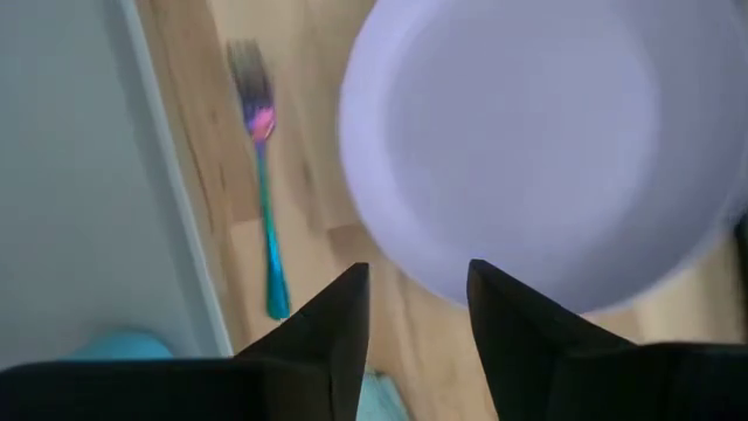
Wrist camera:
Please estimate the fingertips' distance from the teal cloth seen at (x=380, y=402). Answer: 8.4 in, roughly.
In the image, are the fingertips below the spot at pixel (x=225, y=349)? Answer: No.
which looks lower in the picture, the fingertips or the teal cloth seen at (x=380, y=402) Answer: In the picture, the teal cloth seen at (x=380, y=402) appears lower than the fingertips.
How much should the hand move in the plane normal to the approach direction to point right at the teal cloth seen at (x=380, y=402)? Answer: Move 0.5 in to the left and 7.0 in down.
